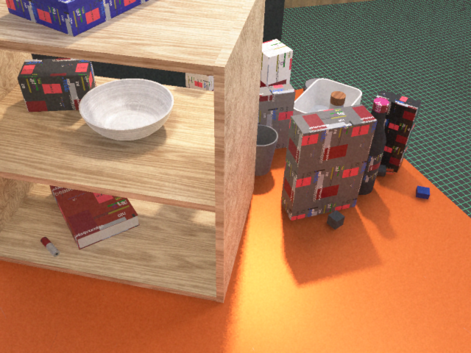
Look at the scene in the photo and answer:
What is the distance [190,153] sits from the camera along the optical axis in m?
0.82

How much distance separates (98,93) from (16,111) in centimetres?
16.3

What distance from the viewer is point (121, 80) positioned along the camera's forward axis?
0.89 meters

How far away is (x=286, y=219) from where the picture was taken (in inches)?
41.15

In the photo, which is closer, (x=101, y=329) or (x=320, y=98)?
(x=101, y=329)

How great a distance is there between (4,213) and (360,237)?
0.73 meters

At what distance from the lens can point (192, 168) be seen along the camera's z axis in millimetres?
787

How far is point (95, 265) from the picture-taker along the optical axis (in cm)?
92.8

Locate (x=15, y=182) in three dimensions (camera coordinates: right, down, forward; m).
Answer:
(-0.457, 0.011, 1.011)

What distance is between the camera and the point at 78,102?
2.936ft

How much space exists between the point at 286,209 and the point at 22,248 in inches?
21.40

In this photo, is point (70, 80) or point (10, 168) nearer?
point (10, 168)

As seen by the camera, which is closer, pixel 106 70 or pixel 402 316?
pixel 402 316

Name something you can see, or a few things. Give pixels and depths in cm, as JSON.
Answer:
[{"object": "box", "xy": [55, 83], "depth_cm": 86.4}, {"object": "book", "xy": [94, 215], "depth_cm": 98.5}]

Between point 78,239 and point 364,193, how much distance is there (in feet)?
2.05

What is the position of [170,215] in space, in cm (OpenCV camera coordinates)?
(-13.8, 8.2, 103.0)

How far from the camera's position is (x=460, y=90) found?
3102mm

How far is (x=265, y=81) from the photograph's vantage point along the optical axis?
1.22 metres
